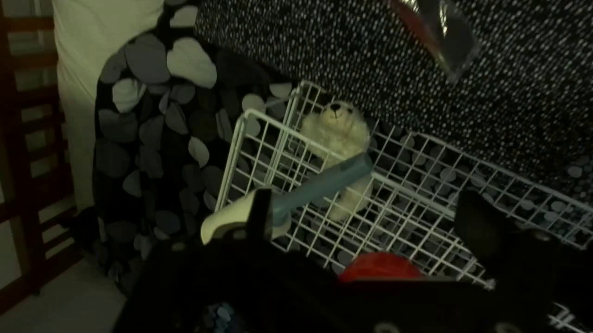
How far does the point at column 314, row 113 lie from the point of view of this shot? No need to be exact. 56 centimeters
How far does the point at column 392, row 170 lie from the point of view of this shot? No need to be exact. 59 centimeters
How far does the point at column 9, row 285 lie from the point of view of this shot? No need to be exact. 120 centimeters
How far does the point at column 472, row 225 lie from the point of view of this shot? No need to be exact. 15 centimeters
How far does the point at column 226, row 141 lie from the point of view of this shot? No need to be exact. 85 centimeters
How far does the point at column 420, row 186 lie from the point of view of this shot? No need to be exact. 56 centimeters
